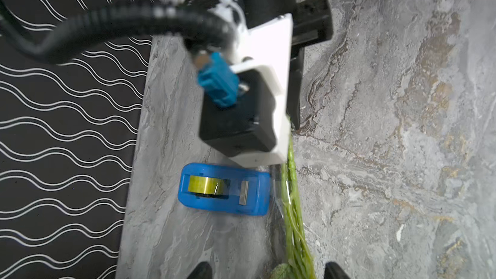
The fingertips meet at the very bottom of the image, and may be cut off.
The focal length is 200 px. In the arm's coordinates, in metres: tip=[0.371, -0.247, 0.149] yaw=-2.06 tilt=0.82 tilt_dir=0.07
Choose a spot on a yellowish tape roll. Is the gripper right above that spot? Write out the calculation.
Yellowish tape roll: at (204, 187)
Where the gripper would land: (335, 221)
Offset right in the image ≈ -0.132 m
Offset up in the image ≈ 0.034 m
Image right, in the arm's axes = (cos(yaw), sin(yaw)) = (cos(-2.06), sin(-2.06)) = (-0.470, -0.883)
Image up, in the arm's axes = (-sin(yaw), cos(yaw)) = (0.883, -0.470)
Move = offset right * image right + offset up * image up = -0.132 * (-0.470, -0.883) + 0.034 * (0.883, -0.470) = (0.092, 0.101) m
New position = tip + move = (0.371, -0.247) + (0.092, 0.101) = (0.463, -0.146) m
Distance to move = sqrt(0.092^2 + 0.101^2) = 0.137 m
Lined up (within 0.02 m)? 0.137 >= 0.02, so no
